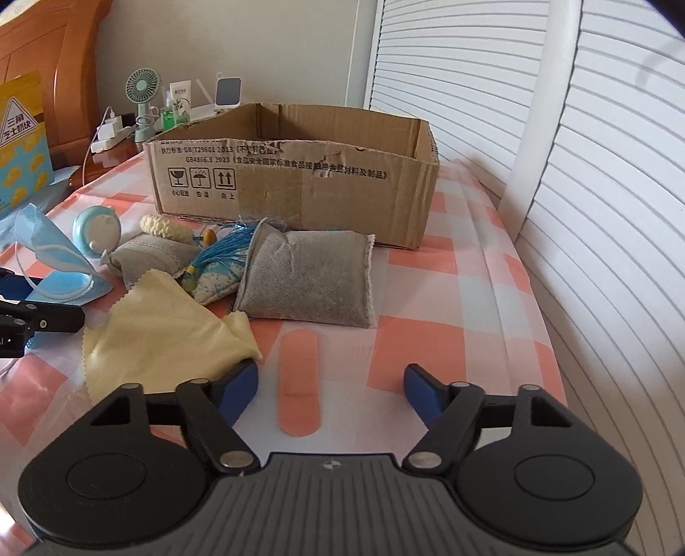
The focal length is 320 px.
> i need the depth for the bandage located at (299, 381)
around 16.0 cm
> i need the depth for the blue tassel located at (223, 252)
around 20.4 cm
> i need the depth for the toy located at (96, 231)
around 20.3 cm
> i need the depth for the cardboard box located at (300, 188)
around 23.6 cm
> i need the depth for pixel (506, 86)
around 34.7 cm
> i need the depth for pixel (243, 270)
around 20.1 cm
